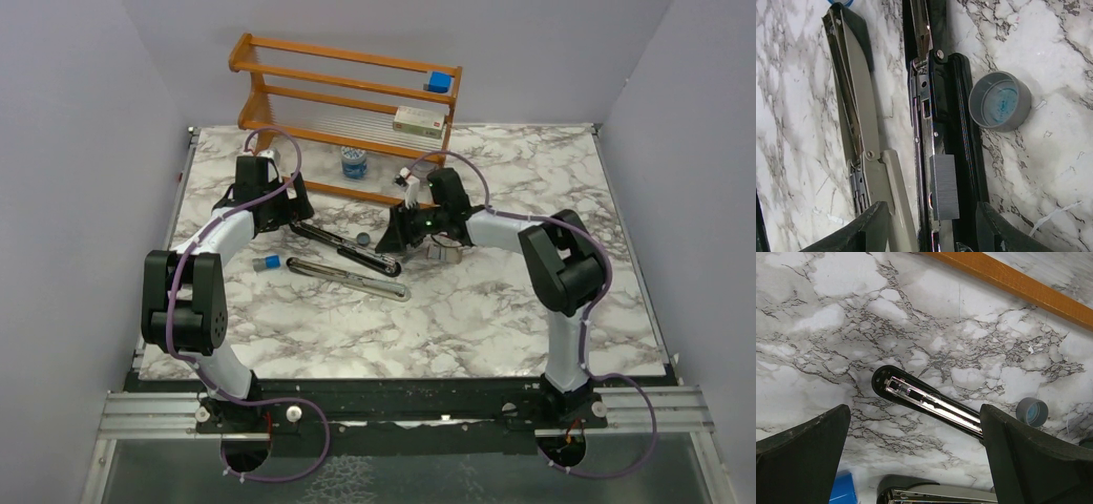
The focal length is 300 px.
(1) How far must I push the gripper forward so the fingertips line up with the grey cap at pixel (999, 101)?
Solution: 0.066 m.
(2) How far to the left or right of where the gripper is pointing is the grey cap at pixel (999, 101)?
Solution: 0.038 m right.
